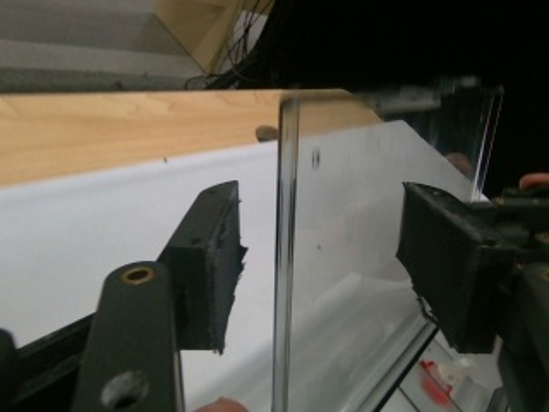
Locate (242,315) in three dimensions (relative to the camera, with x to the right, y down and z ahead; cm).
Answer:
(-1.8, 6.1, 20.9)

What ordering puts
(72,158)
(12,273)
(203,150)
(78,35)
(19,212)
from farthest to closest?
(78,35) > (203,150) > (72,158) > (19,212) > (12,273)

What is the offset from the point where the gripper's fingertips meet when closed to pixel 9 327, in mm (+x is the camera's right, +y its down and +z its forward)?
(-123, 48, 45)

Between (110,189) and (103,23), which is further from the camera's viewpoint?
(103,23)

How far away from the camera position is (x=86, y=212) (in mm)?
209

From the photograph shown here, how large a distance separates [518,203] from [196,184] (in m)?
0.210

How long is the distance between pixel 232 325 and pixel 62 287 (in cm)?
8.5

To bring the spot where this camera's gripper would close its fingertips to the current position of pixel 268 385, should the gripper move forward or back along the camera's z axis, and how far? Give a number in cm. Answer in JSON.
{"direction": "forward", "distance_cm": 7.7}

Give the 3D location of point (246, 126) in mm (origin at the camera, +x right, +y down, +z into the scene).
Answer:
(-29, -82, 385)

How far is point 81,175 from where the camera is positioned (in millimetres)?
224

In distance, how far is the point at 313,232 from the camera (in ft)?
0.471

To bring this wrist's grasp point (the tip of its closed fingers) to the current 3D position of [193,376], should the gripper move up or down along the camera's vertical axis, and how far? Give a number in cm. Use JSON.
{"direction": "down", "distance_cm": 7.8}

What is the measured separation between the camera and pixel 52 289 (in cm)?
17.4

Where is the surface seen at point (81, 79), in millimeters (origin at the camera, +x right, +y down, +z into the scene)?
(-725, -475, 1410)

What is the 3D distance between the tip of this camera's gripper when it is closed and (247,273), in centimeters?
12.9

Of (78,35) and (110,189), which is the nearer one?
(110,189)

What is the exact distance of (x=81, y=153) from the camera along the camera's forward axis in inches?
10.41

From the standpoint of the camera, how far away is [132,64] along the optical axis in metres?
1.619

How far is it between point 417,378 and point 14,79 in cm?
151.0

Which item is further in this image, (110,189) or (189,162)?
(189,162)

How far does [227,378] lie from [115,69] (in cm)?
163.5

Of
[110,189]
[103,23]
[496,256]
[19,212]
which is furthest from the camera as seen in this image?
[103,23]

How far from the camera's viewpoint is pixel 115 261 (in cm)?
19.7

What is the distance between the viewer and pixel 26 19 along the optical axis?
1501 millimetres

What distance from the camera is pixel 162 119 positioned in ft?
1.086

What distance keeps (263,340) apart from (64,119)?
8.55 inches

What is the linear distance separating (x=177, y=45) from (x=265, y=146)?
71.02 inches
